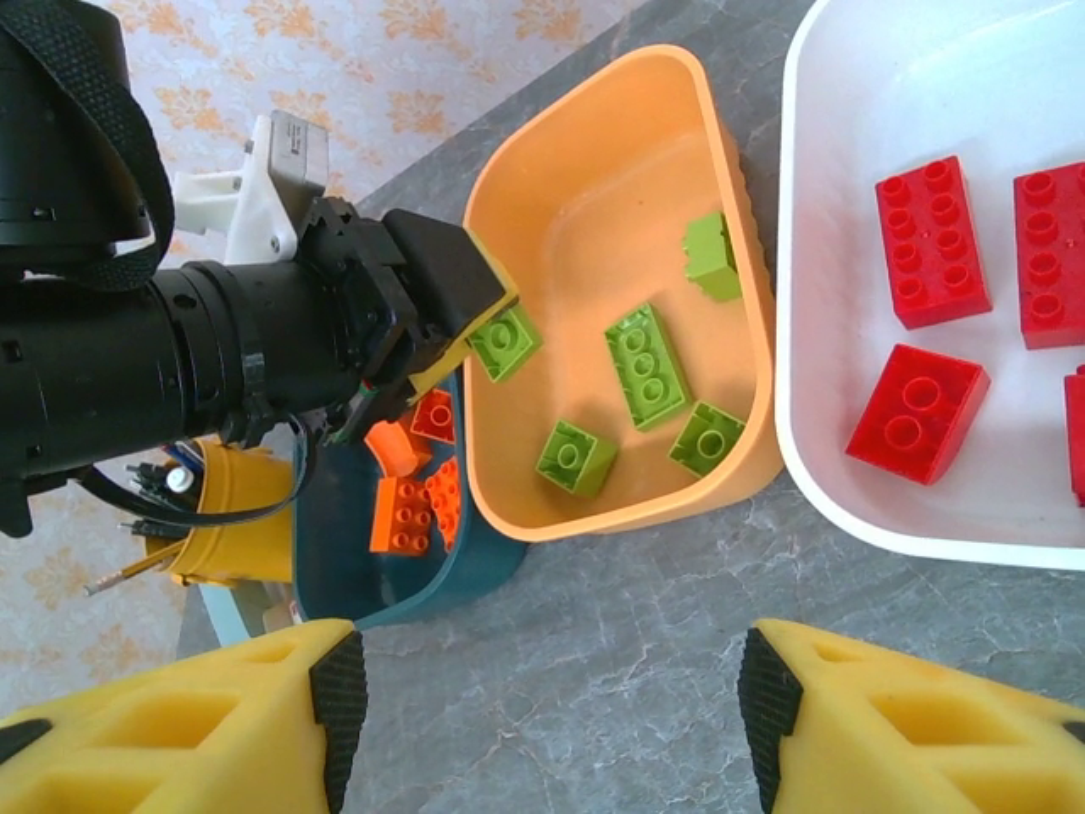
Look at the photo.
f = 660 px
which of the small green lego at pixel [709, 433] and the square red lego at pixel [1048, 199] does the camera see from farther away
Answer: the small green lego
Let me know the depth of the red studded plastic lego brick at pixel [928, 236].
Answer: 26.6 centimetres
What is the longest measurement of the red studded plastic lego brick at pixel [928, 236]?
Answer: 6.6 centimetres
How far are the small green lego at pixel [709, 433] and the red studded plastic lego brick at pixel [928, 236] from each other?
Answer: 12.0 centimetres
